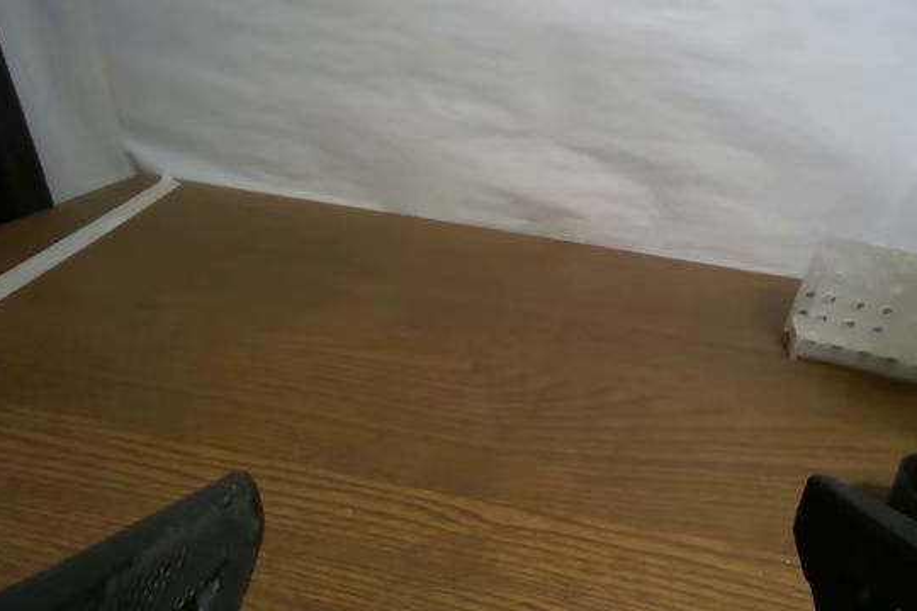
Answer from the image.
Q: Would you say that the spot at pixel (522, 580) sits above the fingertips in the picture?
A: No
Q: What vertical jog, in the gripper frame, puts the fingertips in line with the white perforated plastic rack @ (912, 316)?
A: Down: 4.8 inches
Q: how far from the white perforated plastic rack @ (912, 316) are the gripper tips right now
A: Approximately 17.7 inches
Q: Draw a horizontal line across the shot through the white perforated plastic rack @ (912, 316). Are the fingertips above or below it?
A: Below
